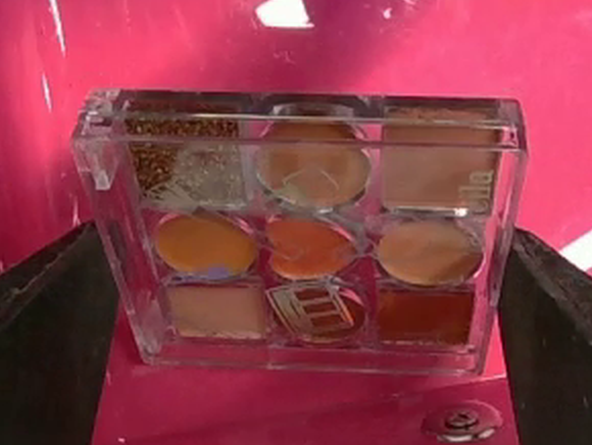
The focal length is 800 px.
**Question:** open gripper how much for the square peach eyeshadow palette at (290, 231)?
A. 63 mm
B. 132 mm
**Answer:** A

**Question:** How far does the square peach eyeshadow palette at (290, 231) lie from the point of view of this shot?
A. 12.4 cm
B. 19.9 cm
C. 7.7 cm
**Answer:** A

